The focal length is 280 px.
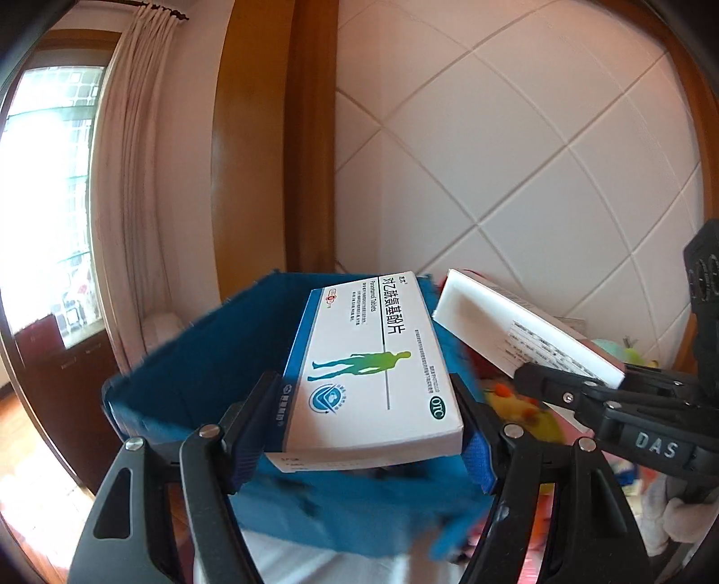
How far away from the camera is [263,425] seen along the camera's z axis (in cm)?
9.2

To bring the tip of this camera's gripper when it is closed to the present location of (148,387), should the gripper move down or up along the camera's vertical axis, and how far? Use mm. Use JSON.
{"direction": "down", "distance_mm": 70}

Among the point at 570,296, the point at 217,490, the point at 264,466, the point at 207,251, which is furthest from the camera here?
the point at 207,251

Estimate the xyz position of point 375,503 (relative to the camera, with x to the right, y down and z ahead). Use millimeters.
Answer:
(12, 142, 160)

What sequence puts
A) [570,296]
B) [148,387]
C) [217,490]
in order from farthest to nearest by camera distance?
[570,296] → [148,387] → [217,490]

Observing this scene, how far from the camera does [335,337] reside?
0.453ft

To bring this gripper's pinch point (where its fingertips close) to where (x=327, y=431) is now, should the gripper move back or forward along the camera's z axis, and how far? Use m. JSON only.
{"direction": "back", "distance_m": 0.039}

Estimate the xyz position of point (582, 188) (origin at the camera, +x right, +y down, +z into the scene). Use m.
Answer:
(0.689, -0.360, 0.585)

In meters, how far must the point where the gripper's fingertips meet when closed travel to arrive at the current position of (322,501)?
0.123

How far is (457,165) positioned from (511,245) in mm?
284

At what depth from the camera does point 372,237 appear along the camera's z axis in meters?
0.846

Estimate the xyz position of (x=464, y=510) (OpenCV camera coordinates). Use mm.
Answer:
(78, 152, 152)

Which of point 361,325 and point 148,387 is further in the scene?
point 148,387

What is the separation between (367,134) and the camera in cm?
73.6

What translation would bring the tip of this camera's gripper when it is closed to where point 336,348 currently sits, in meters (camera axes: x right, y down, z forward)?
(-0.010, -0.014, 0.000)

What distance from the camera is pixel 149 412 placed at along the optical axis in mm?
257

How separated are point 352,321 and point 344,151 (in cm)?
79.8

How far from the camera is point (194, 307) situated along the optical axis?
1228mm

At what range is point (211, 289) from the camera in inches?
45.53

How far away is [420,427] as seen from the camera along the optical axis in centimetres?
8.4

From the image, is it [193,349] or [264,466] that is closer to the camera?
[264,466]

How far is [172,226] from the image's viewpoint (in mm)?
1103

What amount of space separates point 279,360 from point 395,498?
21.76 inches

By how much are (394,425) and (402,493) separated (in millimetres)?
120

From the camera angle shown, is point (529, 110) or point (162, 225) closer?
point (529, 110)

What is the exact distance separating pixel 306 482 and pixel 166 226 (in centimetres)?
143.3

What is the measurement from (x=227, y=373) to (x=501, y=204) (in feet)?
2.678
